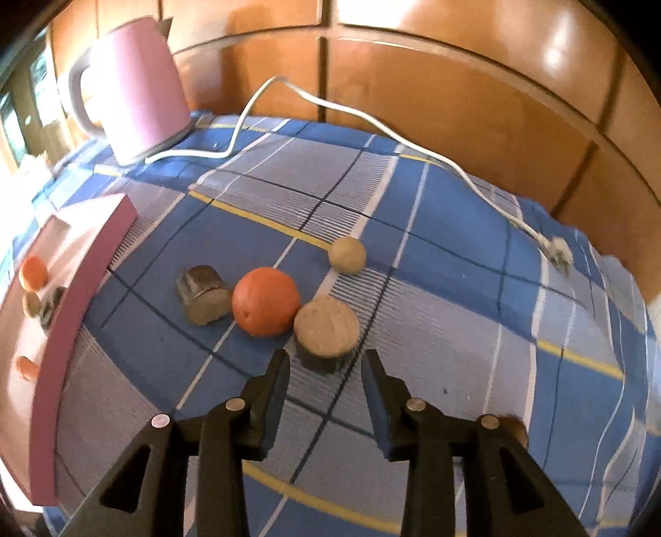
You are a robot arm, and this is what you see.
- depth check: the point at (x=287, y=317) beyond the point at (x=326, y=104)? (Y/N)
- N
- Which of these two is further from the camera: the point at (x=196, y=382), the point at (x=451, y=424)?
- the point at (x=196, y=382)
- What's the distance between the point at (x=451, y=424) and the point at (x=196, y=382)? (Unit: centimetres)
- ~13.4 cm
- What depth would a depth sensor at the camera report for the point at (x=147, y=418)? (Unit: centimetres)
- ~11.1 cm
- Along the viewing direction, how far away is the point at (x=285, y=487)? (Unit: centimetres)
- ~10.1 cm
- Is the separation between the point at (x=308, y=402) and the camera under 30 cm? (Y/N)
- Y
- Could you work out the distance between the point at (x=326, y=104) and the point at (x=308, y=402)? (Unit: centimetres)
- ~31.1 cm
